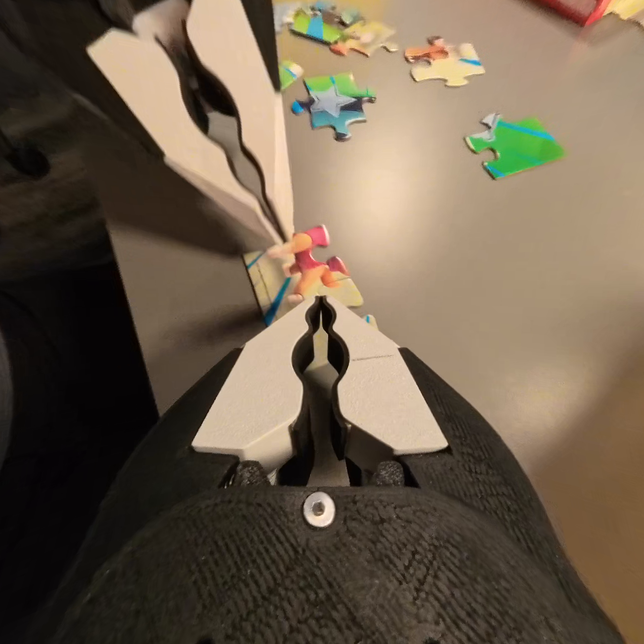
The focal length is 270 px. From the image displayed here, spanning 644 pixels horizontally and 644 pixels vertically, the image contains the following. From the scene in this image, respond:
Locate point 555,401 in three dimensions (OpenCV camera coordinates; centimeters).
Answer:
(12.3, 4.2, 14.2)

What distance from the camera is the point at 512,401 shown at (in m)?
0.14

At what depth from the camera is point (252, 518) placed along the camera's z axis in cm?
4.9

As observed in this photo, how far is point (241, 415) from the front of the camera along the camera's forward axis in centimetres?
7.3

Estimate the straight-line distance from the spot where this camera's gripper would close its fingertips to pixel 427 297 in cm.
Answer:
6.5

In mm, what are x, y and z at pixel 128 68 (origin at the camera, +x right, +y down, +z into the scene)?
(-77, -101, 108)

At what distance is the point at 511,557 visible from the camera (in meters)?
0.04

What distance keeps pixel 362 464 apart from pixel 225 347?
11.1cm

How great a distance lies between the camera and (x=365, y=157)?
202 mm

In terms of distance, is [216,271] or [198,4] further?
[216,271]

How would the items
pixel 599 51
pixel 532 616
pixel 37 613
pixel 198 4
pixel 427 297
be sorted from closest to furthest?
pixel 532 616
pixel 198 4
pixel 427 297
pixel 37 613
pixel 599 51

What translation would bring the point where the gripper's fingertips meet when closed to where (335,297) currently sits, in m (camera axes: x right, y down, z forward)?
(0.009, -0.002, 0.012)

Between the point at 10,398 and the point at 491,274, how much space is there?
1.234 feet

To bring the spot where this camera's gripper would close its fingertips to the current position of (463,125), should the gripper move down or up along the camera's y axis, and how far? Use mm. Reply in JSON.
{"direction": "up", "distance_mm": 139}

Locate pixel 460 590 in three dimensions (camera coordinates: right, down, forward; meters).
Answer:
(0.021, 0.041, 0.041)

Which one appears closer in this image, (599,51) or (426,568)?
(426,568)

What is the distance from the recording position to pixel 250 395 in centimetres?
7.8

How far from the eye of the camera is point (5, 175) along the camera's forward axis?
1131mm

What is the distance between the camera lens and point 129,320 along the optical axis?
299 mm

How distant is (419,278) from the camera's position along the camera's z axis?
168 millimetres

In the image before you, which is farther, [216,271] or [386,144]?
[386,144]

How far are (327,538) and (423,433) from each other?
0.110 feet

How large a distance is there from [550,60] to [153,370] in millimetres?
392

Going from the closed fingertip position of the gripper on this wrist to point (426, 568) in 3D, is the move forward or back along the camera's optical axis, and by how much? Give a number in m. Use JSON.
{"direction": "back", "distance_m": 0.110}

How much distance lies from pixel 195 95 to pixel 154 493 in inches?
7.33

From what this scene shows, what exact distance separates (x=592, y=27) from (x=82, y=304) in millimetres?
560

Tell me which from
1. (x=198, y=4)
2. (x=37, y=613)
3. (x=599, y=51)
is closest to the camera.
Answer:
(x=198, y=4)
